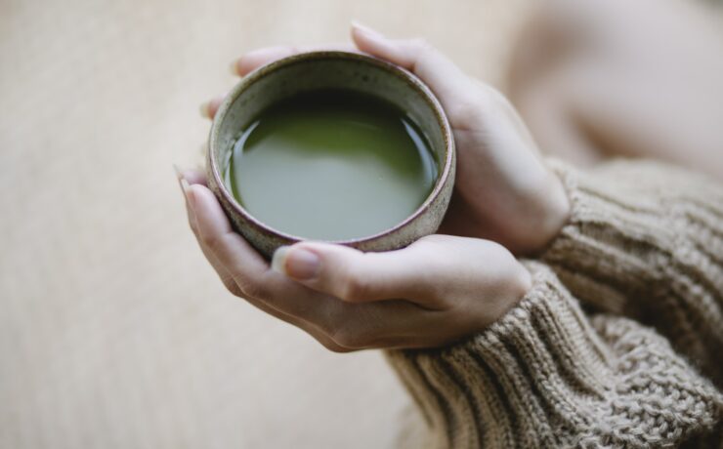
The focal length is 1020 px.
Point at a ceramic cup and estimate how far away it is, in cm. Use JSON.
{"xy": [345, 79], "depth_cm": 50.3}
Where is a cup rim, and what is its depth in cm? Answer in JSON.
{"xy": [332, 56], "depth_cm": 48.9}
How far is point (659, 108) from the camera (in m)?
0.624
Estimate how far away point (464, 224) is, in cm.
53.9
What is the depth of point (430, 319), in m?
0.471
